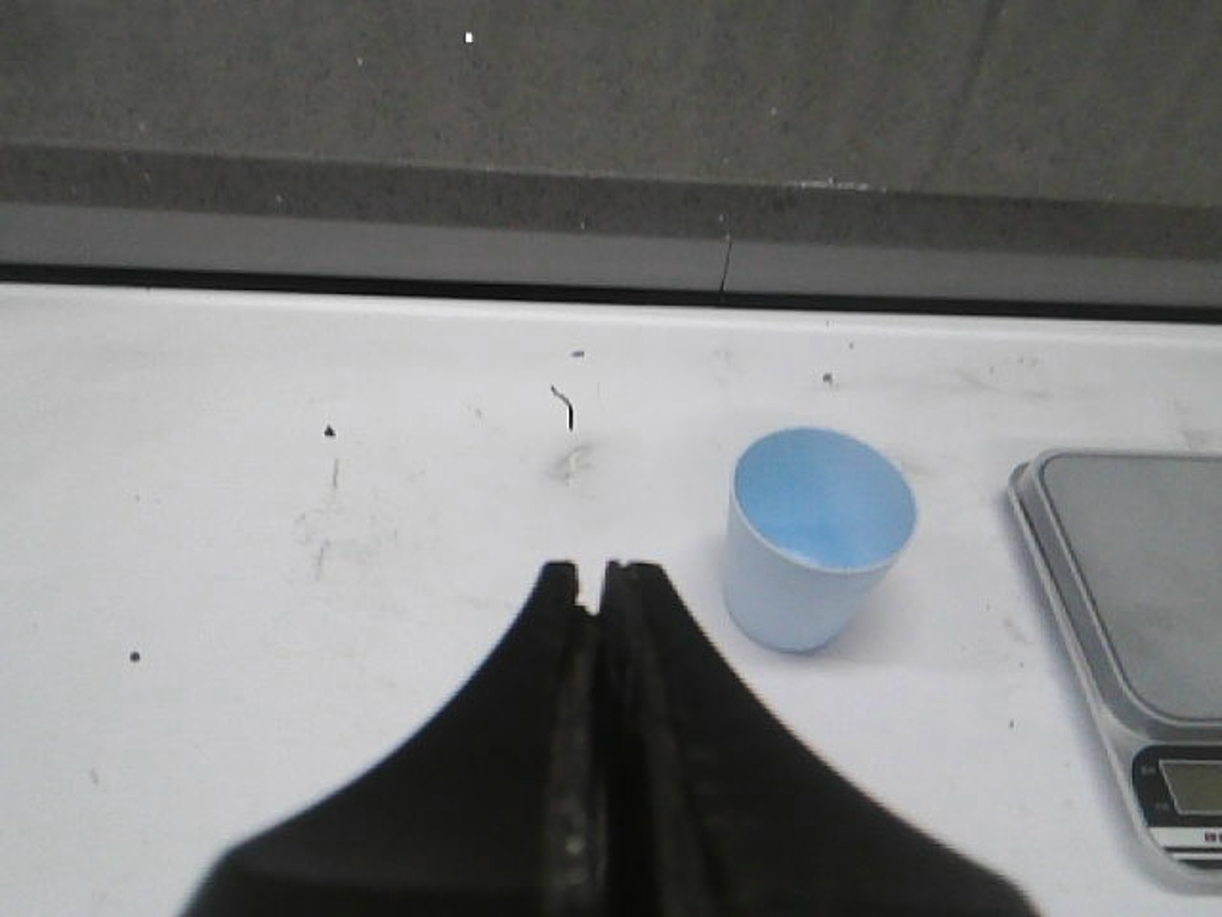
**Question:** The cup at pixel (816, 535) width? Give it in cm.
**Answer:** About 7.0 centimetres across.

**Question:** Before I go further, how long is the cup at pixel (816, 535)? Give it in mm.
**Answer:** Approximately 100 millimetres.

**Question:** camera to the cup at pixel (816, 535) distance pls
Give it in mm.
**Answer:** It's roughly 449 millimetres from the lens.

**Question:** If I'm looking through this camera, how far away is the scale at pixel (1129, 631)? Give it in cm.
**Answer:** About 39.9 centimetres from the camera.

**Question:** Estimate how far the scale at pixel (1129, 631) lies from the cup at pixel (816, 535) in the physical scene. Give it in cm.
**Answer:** About 13.5 centimetres, straight-line.

